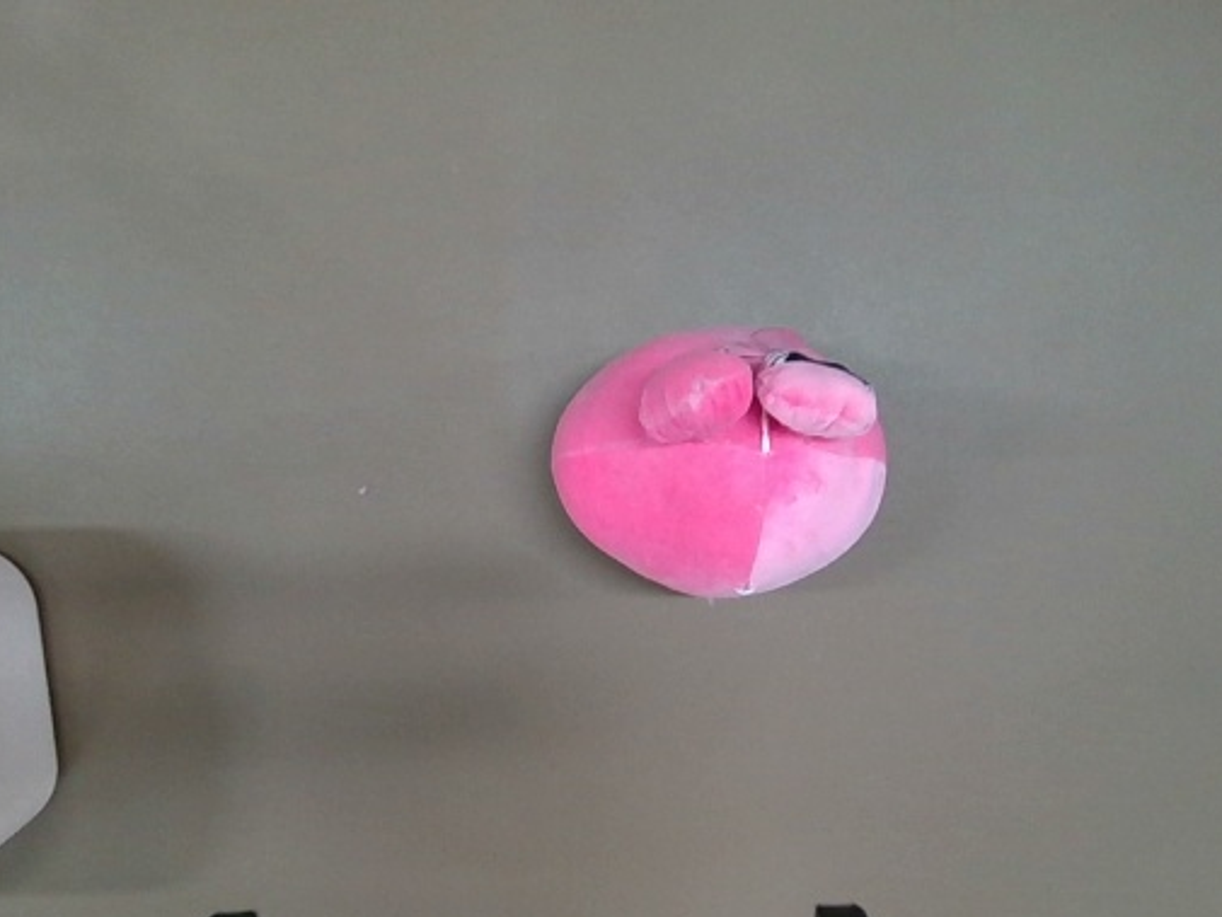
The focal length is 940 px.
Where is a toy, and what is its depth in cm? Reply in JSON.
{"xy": [717, 453], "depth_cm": 45.2}
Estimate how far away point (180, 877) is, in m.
0.656
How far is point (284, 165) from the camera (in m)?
0.576
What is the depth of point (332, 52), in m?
0.564
